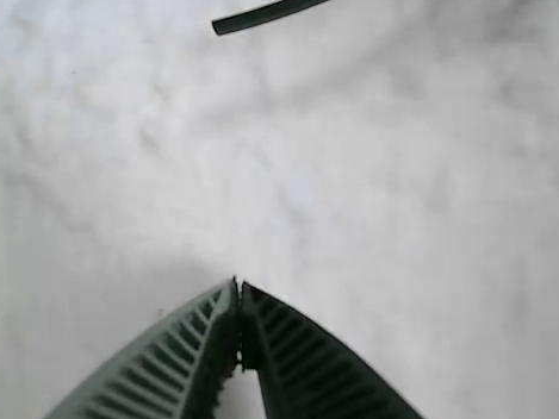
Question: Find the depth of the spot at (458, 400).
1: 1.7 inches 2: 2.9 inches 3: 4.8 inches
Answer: 3

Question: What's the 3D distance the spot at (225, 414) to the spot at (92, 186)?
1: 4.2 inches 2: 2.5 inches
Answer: 2

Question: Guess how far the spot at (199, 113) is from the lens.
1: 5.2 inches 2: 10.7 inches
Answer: 1

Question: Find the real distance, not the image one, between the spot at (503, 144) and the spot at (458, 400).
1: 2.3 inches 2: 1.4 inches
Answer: 1

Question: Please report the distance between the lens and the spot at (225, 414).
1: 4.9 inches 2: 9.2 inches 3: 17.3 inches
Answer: 1

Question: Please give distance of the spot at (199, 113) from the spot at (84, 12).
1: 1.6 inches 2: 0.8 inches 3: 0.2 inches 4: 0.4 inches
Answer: 1

